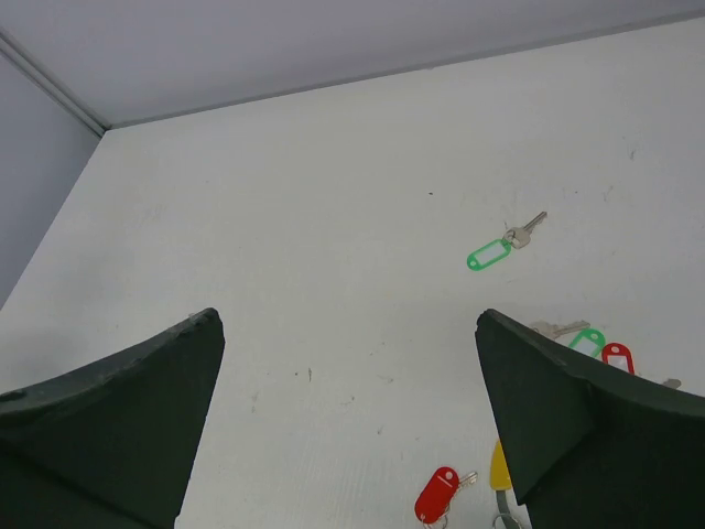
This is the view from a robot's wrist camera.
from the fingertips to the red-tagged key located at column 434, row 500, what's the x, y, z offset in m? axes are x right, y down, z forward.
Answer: [0.069, 0.177, 0.206]
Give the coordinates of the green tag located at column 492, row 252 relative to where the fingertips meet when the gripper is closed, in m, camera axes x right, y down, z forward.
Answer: [0.148, -0.033, 0.302]
